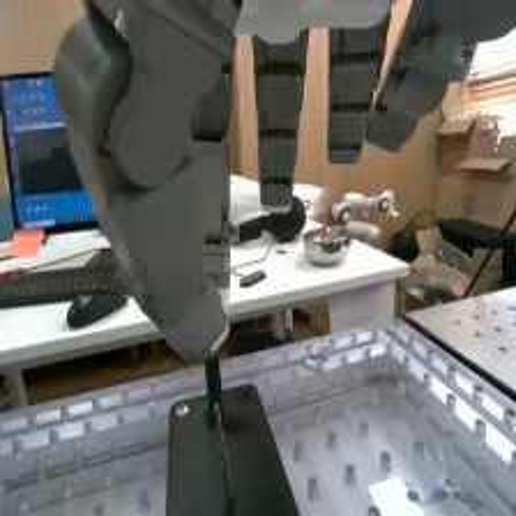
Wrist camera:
<question>What's the camera's distance to the shiny round bowl in m?</question>
<answer>Approximately 0.715 metres</answer>
<question>What gripper opening do I need for the shiny round bowl in m?</question>
<answer>Approximately 0.099 metres</answer>
